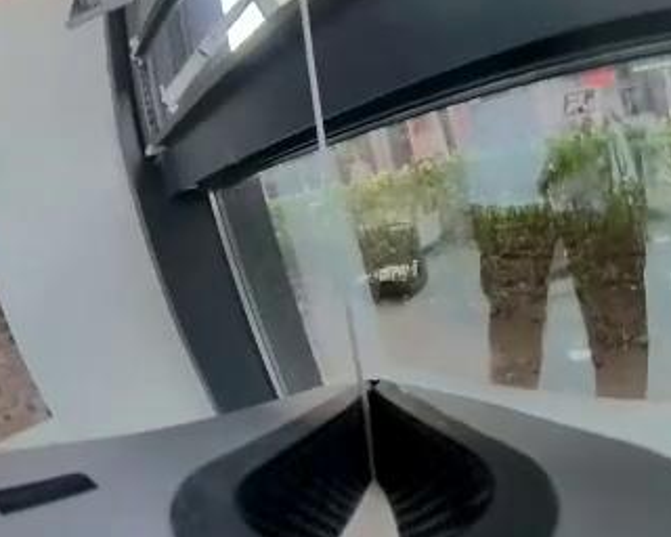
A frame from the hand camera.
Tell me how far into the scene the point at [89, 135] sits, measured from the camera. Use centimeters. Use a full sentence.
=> From where the picture was taken, the point at [89, 135] is about 41.8 cm away.
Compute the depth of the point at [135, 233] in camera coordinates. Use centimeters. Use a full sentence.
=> Relative to the camera, the point at [135, 233] sits at a depth of 48.3 cm.
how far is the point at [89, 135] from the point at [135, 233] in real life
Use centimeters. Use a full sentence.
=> The straight-line distance between the point at [135, 233] and the point at [89, 135] is 17.4 cm.
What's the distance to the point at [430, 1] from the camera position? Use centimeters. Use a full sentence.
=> Relative to the camera, the point at [430, 1] sits at a depth of 13.0 cm.
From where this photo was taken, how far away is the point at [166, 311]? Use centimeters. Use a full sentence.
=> The point at [166, 311] lies at roughly 52.2 cm from the camera.
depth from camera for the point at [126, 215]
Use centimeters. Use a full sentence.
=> The estimated depth of the point at [126, 215] from the camera is 47.1 cm.
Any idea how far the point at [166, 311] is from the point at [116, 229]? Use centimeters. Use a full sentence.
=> Between the point at [166, 311] and the point at [116, 229], the distance is 15.6 cm.
